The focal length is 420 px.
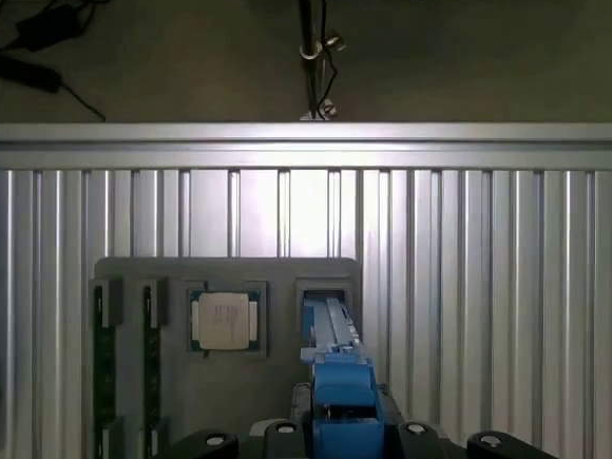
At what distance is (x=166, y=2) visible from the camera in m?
1.19

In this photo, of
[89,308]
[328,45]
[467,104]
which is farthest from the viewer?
[467,104]

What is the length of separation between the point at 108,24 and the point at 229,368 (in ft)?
4.01

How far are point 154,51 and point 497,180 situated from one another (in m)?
1.14

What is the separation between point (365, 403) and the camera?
0.349 feet

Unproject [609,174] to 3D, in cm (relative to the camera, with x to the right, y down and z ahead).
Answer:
(23.7, -4.3, 32.1)

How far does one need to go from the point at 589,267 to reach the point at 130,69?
1.22m

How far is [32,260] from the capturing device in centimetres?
32.8

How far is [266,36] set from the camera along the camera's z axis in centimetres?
117.2

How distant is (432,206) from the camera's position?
0.32 m

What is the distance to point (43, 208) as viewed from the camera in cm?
32.9

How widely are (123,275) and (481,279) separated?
277 mm

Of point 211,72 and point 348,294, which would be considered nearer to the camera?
point 348,294

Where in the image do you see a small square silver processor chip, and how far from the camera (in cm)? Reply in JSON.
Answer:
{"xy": [224, 319], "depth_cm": 30.5}

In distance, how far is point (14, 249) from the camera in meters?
0.33

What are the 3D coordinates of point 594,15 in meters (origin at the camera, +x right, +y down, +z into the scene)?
(0.795, -0.590, 1.137)

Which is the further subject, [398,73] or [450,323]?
[398,73]

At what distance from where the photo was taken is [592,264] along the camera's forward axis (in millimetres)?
319
